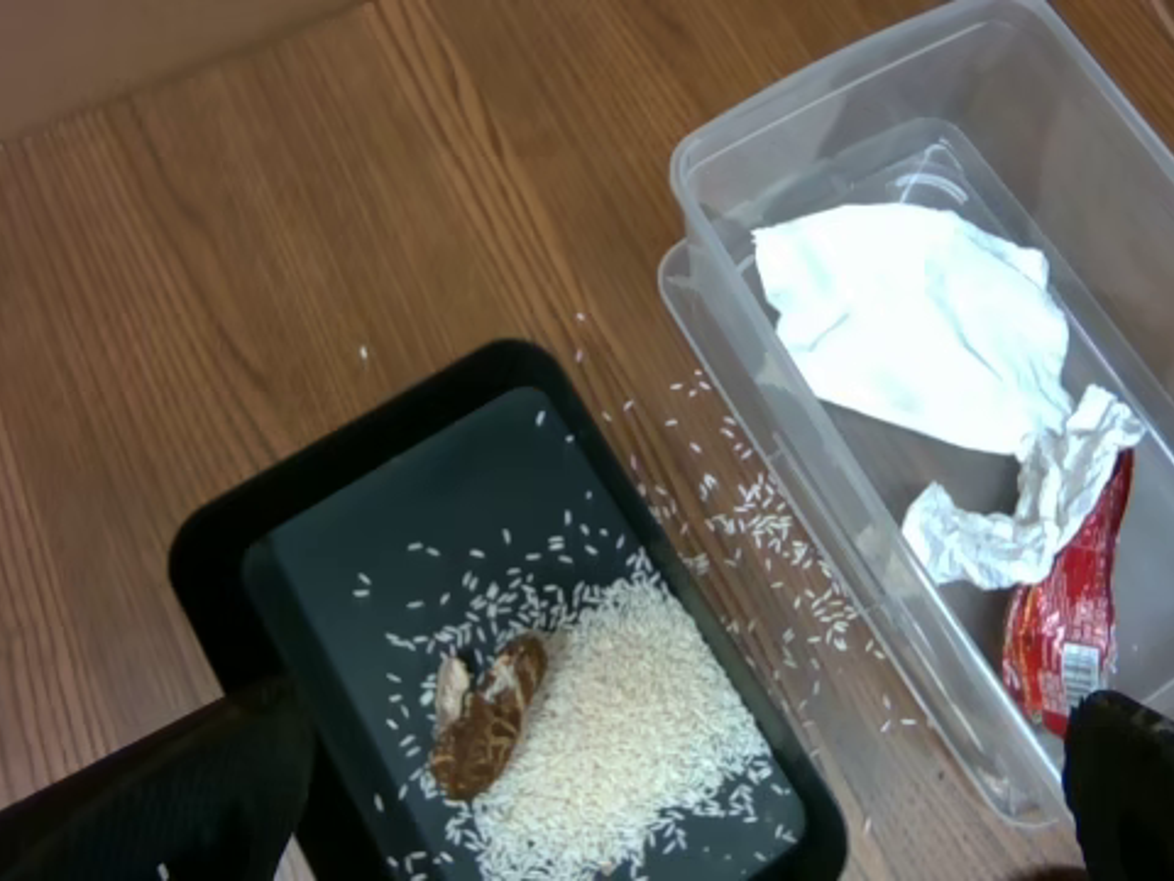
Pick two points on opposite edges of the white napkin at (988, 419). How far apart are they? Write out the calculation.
Physical span ≈ 19.2 cm
Edge pixels: (854, 207), (1065, 540)
Span in pixels = √((1065 − 854)² + (540 − 207)²) = 394 px
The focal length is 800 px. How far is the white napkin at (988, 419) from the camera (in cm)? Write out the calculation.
Depth = focal length × physical span ÷ span in pixels = 800 × 19.2 ÷ 394 = 39.0 cm
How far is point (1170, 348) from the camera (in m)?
0.39
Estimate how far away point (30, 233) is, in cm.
41.1
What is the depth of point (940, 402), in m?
0.38
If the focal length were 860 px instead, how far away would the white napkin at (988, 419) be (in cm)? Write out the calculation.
Depth = focal length × physical span ÷ span in pixels = 860 × 19.2 ÷ 394 = 41.9 cm
